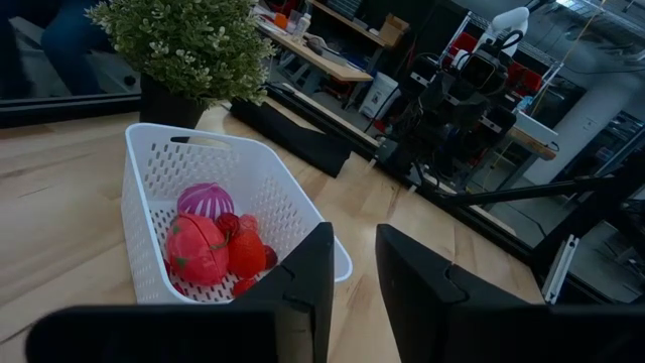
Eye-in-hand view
Range to the surface at (147, 116)? Reply in plain English.
40.8cm.
In the actual world, the basket at (207, 211) is how far from the surface at (147, 116)? Reply in plain English.
18.9cm or so.
i need the depth for the surface at (262, 64)
Reply in plain English.
About 40.0cm from the camera.
So how far away from us is the basket at (207, 211) in this picture? Reply in plain English.
30.4cm from the camera.
How far from the surface at (317, 30) is the surface at (114, 125)? Reply in plain English.
It's about 451.2cm.
How far does the surface at (559, 310) lie from the point of view of this shot? Reply in plain English.
Estimated at 3.5cm.
distance from the surface at (185, 49) to the surface at (465, 203)? Reply in plain English.
Just about 62.4cm.
Measured from the camera, is the surface at (317, 30) farther than the surface at (465, 203)? Write 1 for yes and 0 for no.
1
